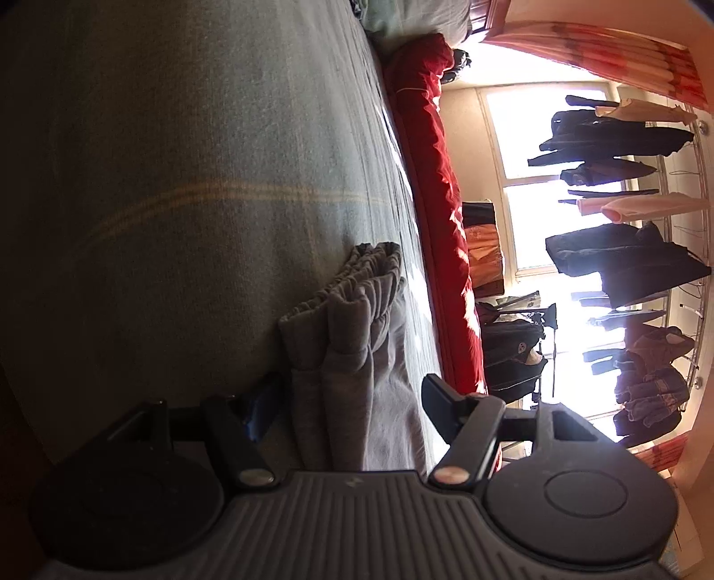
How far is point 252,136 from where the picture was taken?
10.8cm

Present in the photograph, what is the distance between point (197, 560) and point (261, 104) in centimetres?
14.2

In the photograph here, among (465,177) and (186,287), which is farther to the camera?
(465,177)

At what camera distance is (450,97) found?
2.155 meters

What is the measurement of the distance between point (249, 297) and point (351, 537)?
0.084 m

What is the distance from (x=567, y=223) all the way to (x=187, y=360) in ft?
9.228

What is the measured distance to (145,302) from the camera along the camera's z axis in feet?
0.261

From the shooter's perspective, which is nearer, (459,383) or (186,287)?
(186,287)

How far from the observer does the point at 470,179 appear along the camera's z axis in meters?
2.285

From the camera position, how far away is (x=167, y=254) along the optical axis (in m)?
0.083

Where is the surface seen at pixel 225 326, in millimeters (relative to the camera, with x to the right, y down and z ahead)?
(-41, 8, 101)

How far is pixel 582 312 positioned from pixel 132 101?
2912mm

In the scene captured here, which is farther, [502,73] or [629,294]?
[502,73]

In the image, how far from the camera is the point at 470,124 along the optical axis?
7.142 ft

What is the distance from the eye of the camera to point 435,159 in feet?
2.794

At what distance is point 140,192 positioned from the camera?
0.075 metres

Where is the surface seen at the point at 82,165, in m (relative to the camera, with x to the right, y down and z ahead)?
(-0.073, -0.036, 0.061)

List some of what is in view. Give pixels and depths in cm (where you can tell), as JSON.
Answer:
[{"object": "red quilt", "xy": [442, 188], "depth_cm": 87.1}, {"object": "green checked bedspread", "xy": [201, 179], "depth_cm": 8.9}, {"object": "grey trousers", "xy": [384, 402]}, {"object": "bright window", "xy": [531, 214]}]
